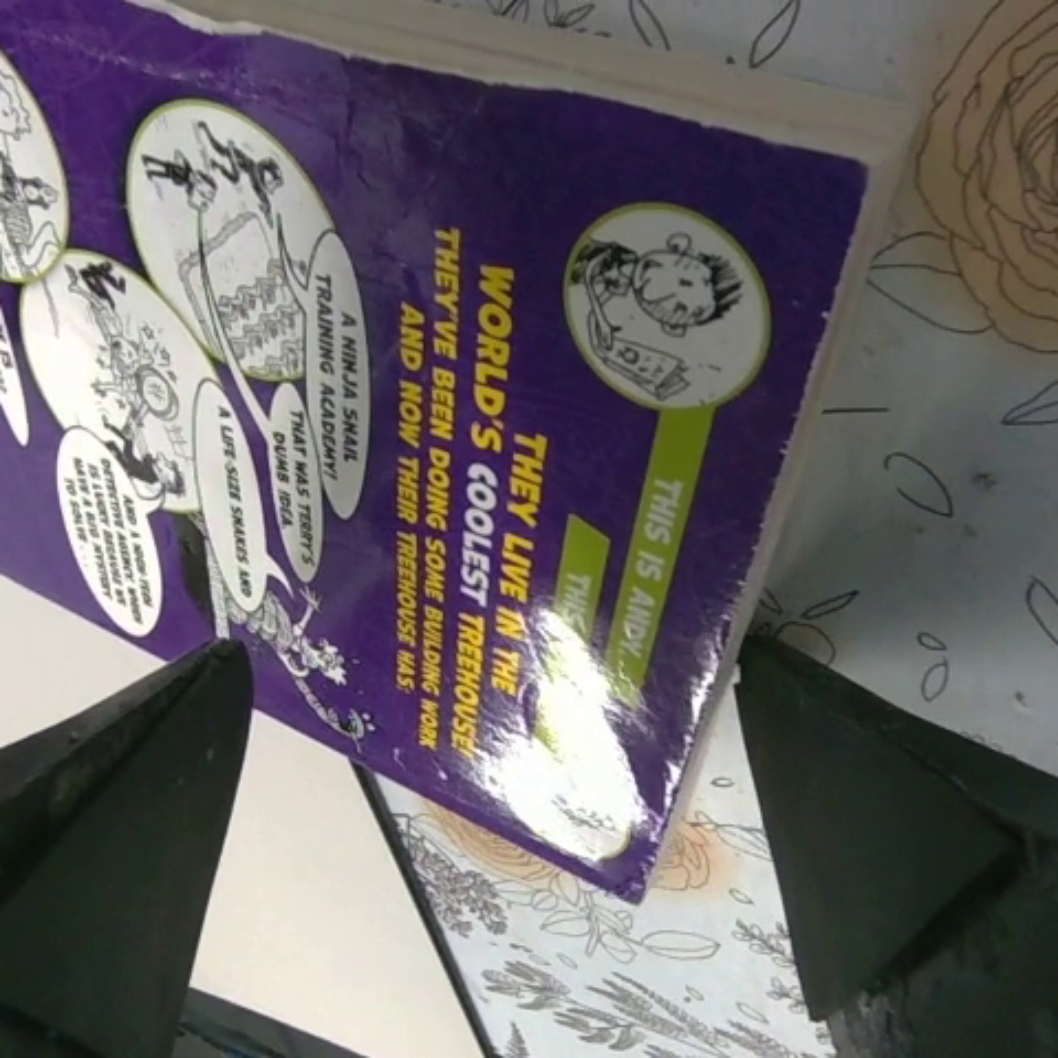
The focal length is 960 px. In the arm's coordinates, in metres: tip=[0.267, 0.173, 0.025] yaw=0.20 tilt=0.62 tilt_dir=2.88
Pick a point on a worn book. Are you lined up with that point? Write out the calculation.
Worn book: pixel (316, 292)
Where the gripper would land if lowered vertically: (493, 657)
Error right in the image ≈ -0.023 m
Error up in the image ≈ 0.057 m
Image right, in the arm's axes = (cos(yaw), sin(yaw)) = (cos(0.20), sin(0.20)) = (0.980, 0.199)
Image up, in the arm's axes = (-sin(yaw), cos(yaw)) = (-0.199, 0.980)
Move = error right · image right + error up · image up = -0.023 · (0.980, 0.199) + 0.057 · (-0.199, 0.980) = (-0.034, 0.051) m
Target = tip + move = (0.267, 0.173) + (-0.034, 0.051) = (0.233, 0.224) m
Distance to move = √((-0.034)² + 0.051²) = 0.061 m
Lined up (within 0.02 m)? 0.061 ≥ 0.02, so no
